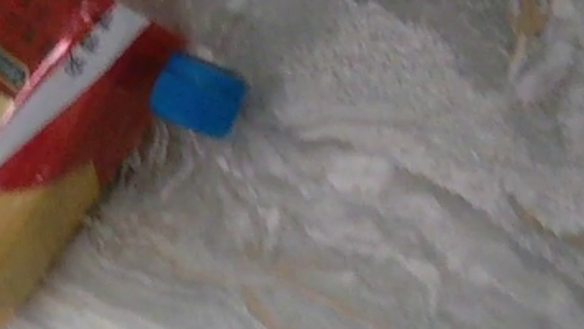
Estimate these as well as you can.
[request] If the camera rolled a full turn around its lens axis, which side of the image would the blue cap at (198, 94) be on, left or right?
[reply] left
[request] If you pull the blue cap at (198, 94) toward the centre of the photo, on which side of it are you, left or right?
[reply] right
